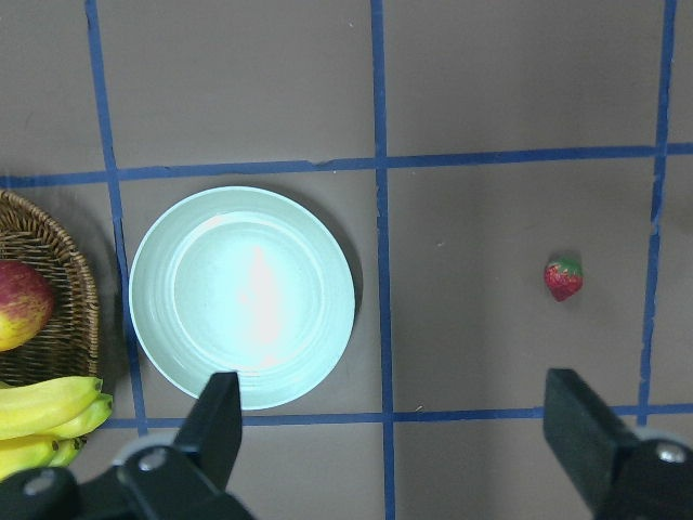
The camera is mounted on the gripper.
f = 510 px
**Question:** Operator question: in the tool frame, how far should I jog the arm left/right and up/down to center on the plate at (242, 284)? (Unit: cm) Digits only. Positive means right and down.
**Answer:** [-12.0, 4.6]

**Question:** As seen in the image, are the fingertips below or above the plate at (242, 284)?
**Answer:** below

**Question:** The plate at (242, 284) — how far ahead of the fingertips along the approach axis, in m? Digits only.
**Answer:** 0.290

